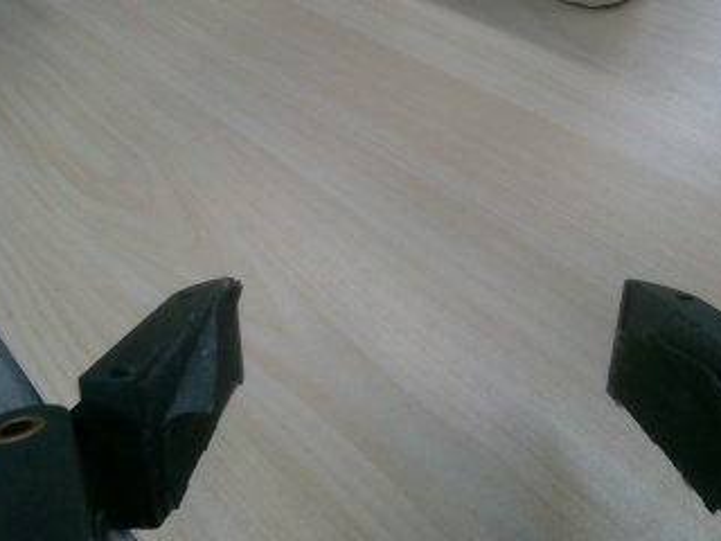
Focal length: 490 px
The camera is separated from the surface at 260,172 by 19.1cm.
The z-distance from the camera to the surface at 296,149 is 19.6cm.
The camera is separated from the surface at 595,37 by 21.3cm.
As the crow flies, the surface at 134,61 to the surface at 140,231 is 10.9cm.
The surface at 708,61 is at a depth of 19.7cm.
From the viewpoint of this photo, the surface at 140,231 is 18.2cm away.
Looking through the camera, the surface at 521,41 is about 21.7cm away.
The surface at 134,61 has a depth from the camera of 24.0cm.
